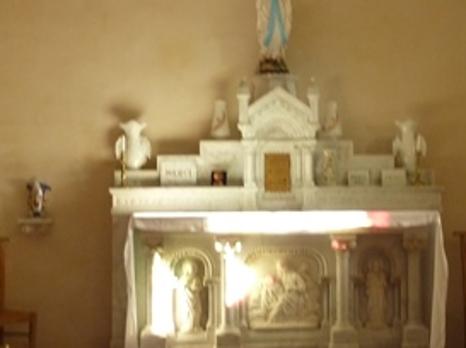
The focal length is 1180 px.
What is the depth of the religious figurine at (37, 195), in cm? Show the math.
Edge pixels: (40, 180), (30, 216)
True size ≈ 26.9 cm
Apparent size = √((40 - 30)² + (216 - 180)²) = 37 px
Distance = focal length × true size / apparent size = 1180 × 26.9 / 37 = 857.9 cm
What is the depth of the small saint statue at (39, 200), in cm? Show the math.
Edge pixels: (40, 180), (31, 217)
True size ≈ 27.3 cm
Apparent size = √((40 - 31)² + (217 - 180)²) = 38 px
Distance = focal length × true size / apparent size = 1180 × 27.3 / 38 = 847.7 cm
